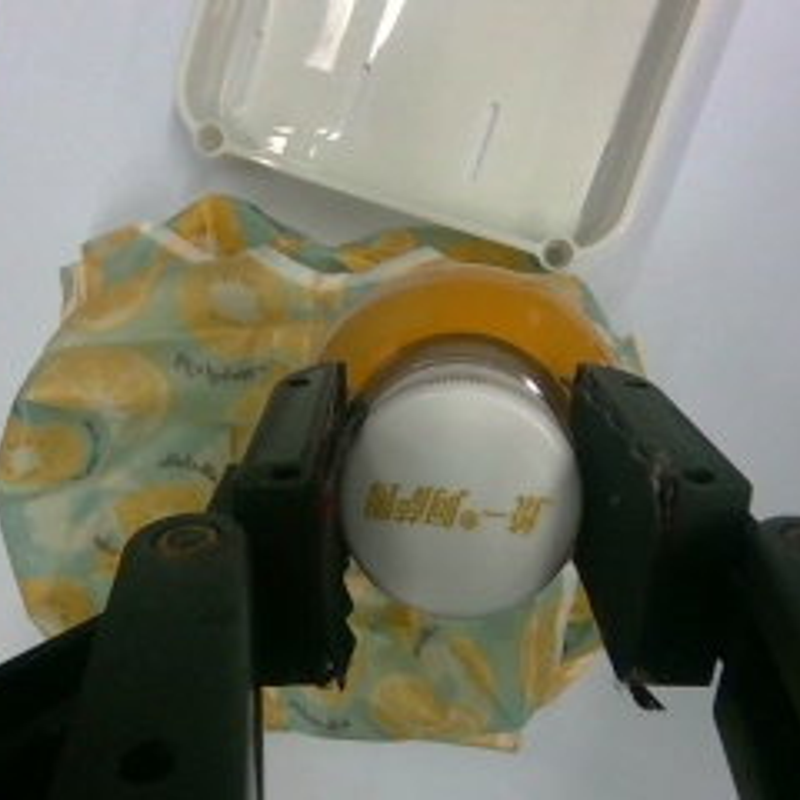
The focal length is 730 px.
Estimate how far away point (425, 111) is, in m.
0.336
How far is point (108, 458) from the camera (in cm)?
28.7
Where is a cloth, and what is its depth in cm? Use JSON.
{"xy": [208, 295], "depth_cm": 25.8}
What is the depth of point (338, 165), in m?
0.346
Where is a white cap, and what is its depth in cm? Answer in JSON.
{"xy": [458, 485], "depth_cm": 9.1}
